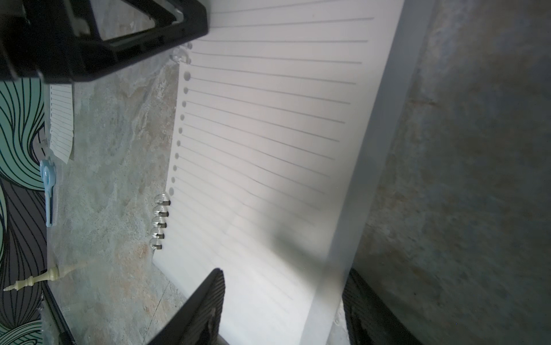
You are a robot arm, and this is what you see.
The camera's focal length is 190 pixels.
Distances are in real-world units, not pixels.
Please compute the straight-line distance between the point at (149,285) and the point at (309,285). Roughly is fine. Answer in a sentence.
I get 0.19 meters.
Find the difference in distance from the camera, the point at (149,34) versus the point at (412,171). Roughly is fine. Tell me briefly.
0.03 meters behind.
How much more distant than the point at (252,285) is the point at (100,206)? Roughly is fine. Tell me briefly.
By about 0.14 meters.
